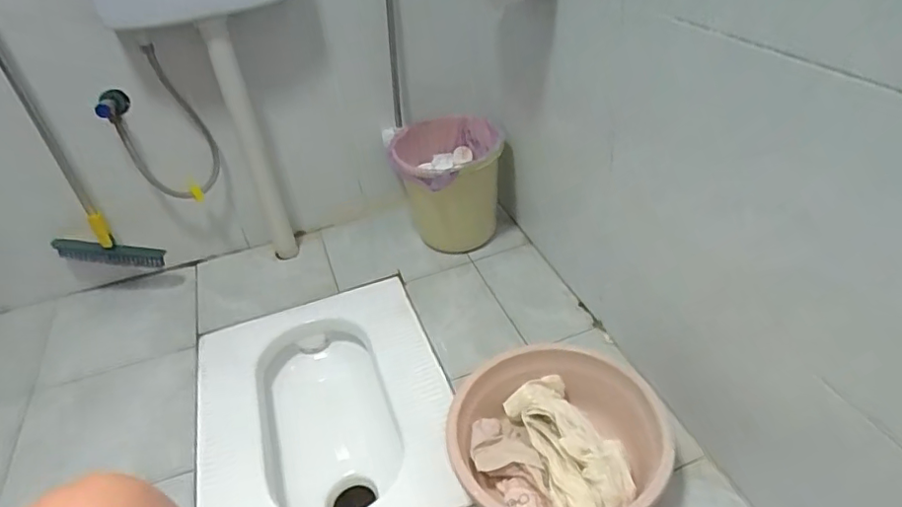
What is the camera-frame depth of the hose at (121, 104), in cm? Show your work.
Edges: (140, 47), (220, 170)
Actual span across the line of sight ≈ 29.5 cm
Span in the image = √((220 − 140)² + (170 − 47)²) = 147 px
Focal length ≈ 560 px
Depth = focal length × actual span / span in the image = 560 × 29.5 / 147 = 112.4 cm
